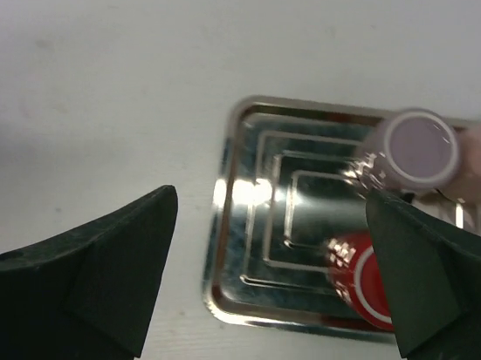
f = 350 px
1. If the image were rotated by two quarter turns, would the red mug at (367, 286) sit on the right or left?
left
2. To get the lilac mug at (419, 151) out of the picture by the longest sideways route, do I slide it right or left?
left
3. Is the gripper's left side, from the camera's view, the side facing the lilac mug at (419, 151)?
no
